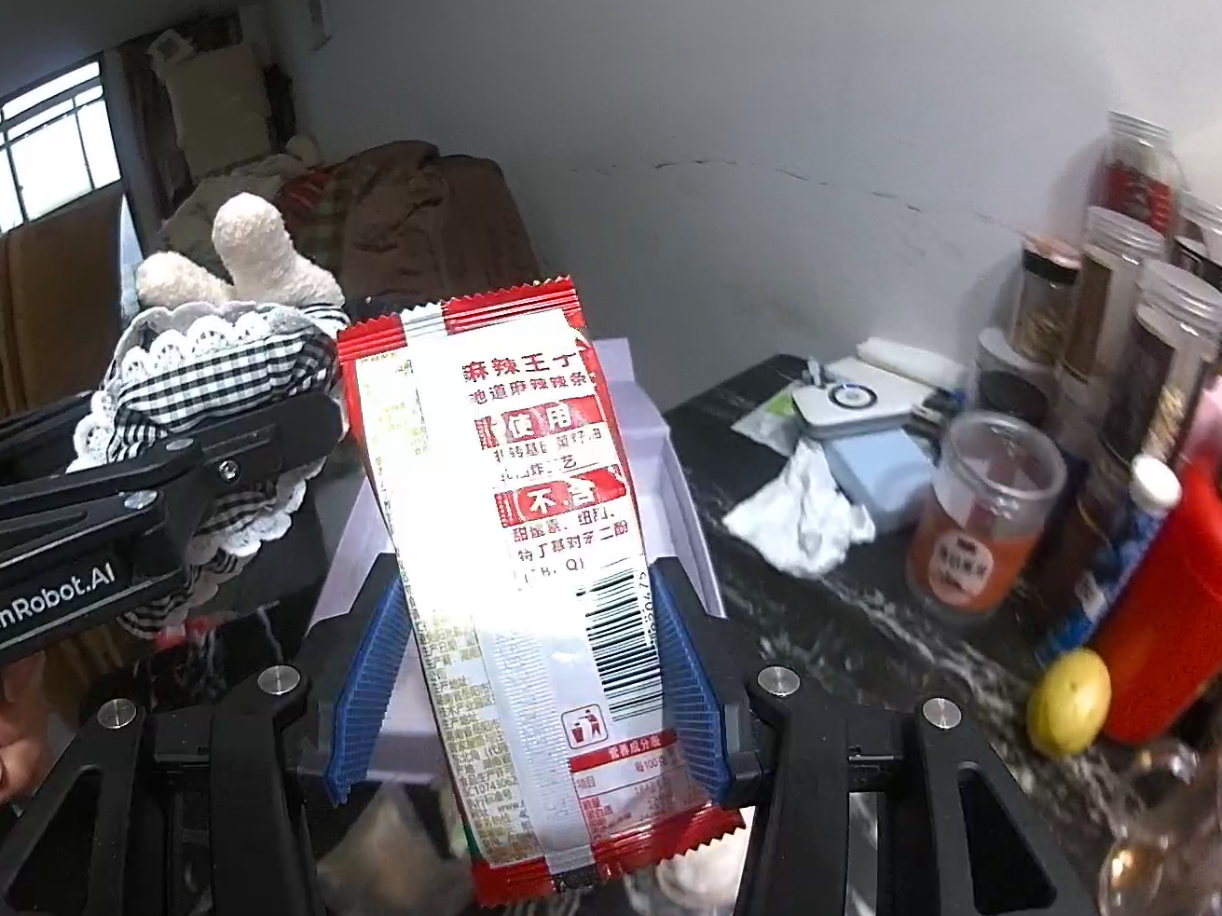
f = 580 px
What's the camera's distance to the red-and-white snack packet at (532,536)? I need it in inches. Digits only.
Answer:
4.4
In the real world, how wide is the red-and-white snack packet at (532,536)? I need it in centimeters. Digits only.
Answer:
4.9
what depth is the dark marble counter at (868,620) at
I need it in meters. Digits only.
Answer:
0.296
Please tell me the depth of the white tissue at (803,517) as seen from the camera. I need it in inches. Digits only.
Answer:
14.7
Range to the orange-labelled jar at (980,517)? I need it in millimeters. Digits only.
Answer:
240
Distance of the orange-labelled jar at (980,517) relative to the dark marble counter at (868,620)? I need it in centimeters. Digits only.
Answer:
9.7
